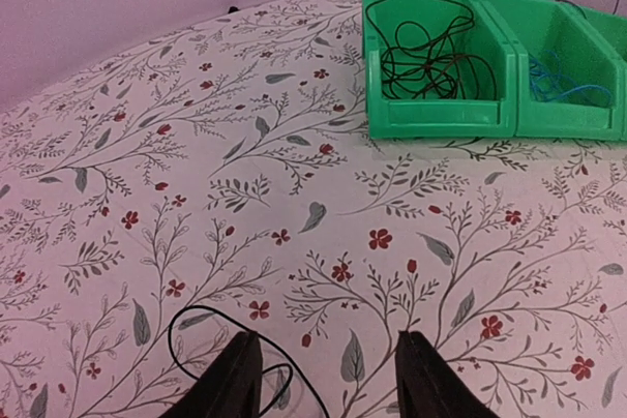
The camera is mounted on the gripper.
Please give the horizontal and the vertical move that line up the jaws with the green three-part bin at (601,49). Answer: right: 10.3in / up: 3.2in
How far ahead of the fingertips is the green three-part bin, measured along the gripper's pointing direction? Answer: 8.6in
